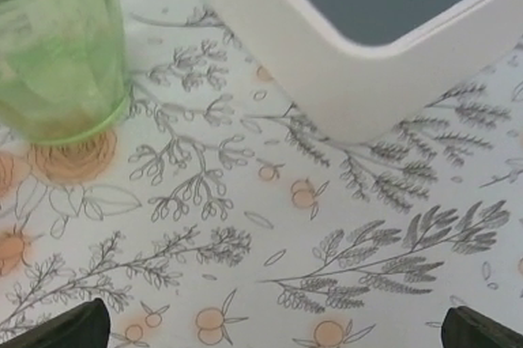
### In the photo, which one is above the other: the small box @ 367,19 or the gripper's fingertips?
the small box @ 367,19

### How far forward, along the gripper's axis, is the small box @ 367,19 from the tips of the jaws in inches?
4.2

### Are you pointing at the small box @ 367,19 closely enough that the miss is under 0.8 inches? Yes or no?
no

